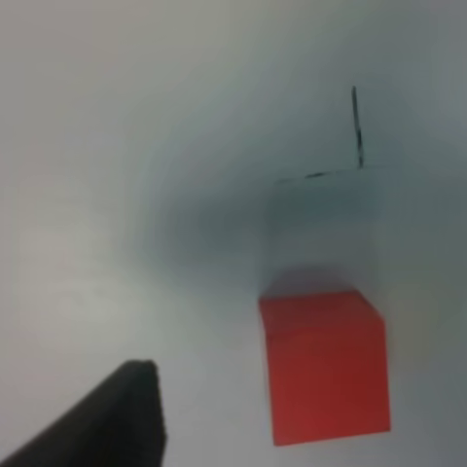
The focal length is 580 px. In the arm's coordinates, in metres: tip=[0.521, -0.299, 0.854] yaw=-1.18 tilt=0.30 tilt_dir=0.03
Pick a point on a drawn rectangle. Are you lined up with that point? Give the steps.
Drawn rectangle: pixel (357, 161)
Going straight down, the gripper lands at: (283, 284)
Offset right in the picture ≈ 0.030 m
Offset up in the picture ≈ 0.048 m
Picture right, in the arm's axes = (cos(yaw), sin(yaw)) = (cos(-1.18), sin(-1.18)) = (0.381, -0.925)
Picture up, in the arm's axes = (-sin(yaw), cos(yaw)) = (0.925, 0.381)
Move = offset right × picture right + offset up × picture up = 0.030 × (0.381, -0.925) + 0.048 × (0.925, 0.381) = (0.056, -0.009) m
Goal = tip + move = (0.521, -0.299) + (0.056, -0.009) = (0.577, -0.308) m
Length of the move = √(0.056² + (-0.009)²) = 0.057 m
Lined up (within 0.02 m)? 0.057 ≥ 0.02, so no
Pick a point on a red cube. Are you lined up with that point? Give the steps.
Red cube: pixel (327, 364)
Going straight down, the gripper lands at: (283, 284)
Offset right in the picture ≈ 0.012 m
Offset up in the picture ≈ -0.019 m
Picture right, in the arm's axes = (cos(yaw), sin(yaw)) = (cos(-1.18), sin(-1.18)) = (0.381, -0.925)
Picture up, in the arm's axes = (-sin(yaw), cos(yaw)) = (0.925, 0.381)
Move = offset right × picture right + offset up × picture up = 0.012 × (0.381, -0.925) + (-0.019) × (0.925, 0.381) = (-0.013, -0.018) m
Goal = tip + move = (0.521, -0.299) + (-0.013, -0.018) = (0.508, -0.317) m
Length of the move = √((-0.013)² + (-0.018)²) = 0.022 m
Lined up (within 0.02 m)? 0.022 ≥ 0.02, so no
